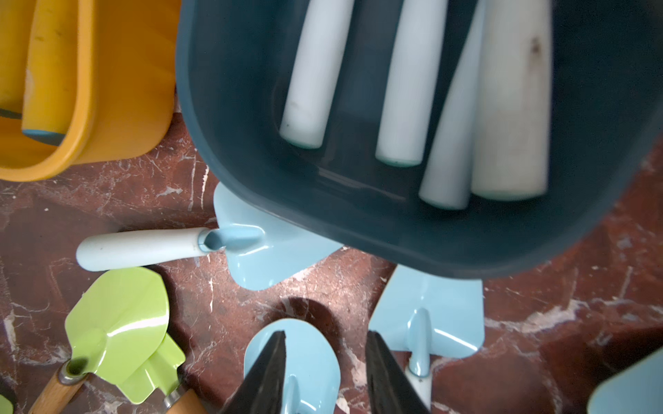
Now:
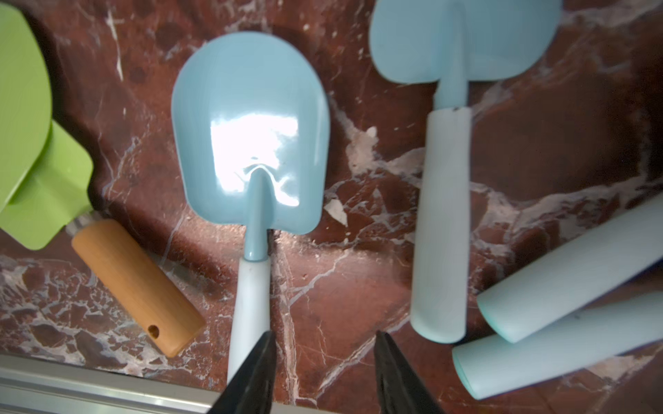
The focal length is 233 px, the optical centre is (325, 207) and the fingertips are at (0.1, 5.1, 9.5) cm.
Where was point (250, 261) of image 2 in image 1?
out of view
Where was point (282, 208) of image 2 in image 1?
[305, 407]
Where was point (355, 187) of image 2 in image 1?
[356, 393]
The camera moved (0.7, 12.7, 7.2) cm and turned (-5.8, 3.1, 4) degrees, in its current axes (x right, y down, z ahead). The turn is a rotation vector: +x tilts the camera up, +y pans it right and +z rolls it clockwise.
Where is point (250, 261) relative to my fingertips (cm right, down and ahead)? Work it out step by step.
In image 1: out of view, so can't triangulate
Depth by eye: about 12.7 cm
Right of the camera: about -4.0 cm
Down from the camera: about 2.7 cm
From the fingertips = (right, down, depth) - fingertips = (-4.0, 2.7, 12.7) - (0.1, 5.1, 9.5) = (-4.1, -2.4, 3.2) cm
Is that point where the fingertips would close? no
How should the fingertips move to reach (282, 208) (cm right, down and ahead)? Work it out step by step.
In image 1: (305, 407)
Lens distortion: small, but non-square pixels can throw off triangulation
Depth by eye: about 12.6 cm
Right of the camera = (x - centre x) * depth / focal length = (282 - 325) * 12.6 / 233 = -2.3 cm
Down from the camera = (y - centre y) * depth / focal length = (208 - 207) * 12.6 / 233 = 0.1 cm
From the fingertips = (right, down, depth) - fingertips = (-2.3, 0.1, 12.6) - (0.1, 5.1, 9.5) = (-2.4, -5.0, 3.1) cm
Is that point where the fingertips would close? no
